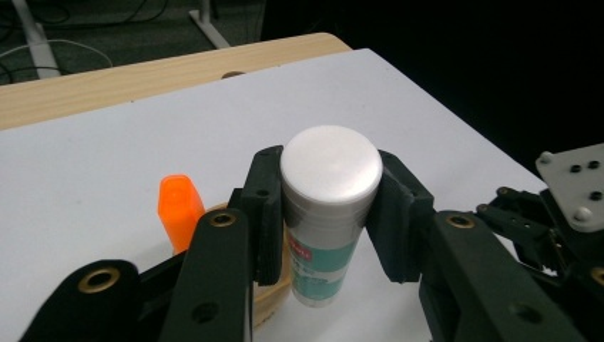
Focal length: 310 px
In this photo, does the tube at (328,214) lie less than 2 in from the point the shot was taken from? Yes or no? No
the depth at the spot at (378,287)? The spot at (378,287) sits about 10.5 in away.
Depth of the spot at (306,218) from the viewer? It's about 3.7 in away.
Please report the distance between the lens and the spot at (363,191). Somewhere near 3.5 in.
Figure out whether the spot at (64,17) or the spot at (356,307) is nearer the camera. The spot at (356,307).
Find the real distance, not the image one, between the tube at (328,214) and the spot at (64,17). The distance is about 75.0 in.
Which one's further back, the spot at (382,146) or the spot at (194,24)? The spot at (194,24), it's more distant.
